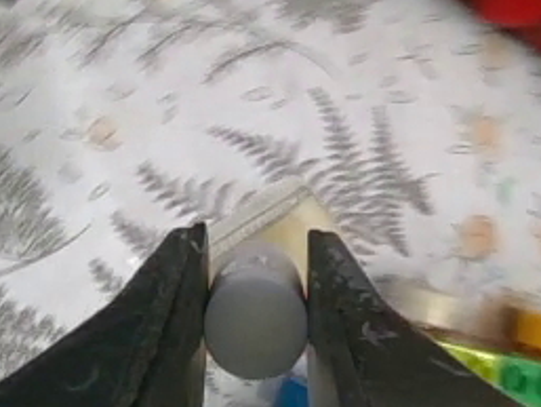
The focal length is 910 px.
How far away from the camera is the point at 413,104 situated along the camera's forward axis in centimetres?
36.0

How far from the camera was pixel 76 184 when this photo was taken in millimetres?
315

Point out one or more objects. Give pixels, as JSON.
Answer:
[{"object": "grey cap", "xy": [255, 317]}]

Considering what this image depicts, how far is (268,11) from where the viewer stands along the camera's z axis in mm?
333

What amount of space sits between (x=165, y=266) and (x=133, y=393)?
0.138ft

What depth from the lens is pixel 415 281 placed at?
0.369 meters

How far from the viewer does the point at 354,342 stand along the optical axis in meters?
0.098

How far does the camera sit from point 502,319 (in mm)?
386

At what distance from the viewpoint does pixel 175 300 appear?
0.112 metres

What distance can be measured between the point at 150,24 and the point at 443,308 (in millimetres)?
151

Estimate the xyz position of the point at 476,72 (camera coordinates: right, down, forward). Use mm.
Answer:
(84, -54, 368)

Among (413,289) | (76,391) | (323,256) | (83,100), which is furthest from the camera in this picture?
(413,289)

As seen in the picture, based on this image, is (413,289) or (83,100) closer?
(83,100)

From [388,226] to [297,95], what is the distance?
2.55 inches

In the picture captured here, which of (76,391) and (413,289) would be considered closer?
(76,391)

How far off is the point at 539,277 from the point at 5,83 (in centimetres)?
23.4

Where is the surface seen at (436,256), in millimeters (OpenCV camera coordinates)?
(68, 21, 371)

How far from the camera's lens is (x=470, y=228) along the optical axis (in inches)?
14.80
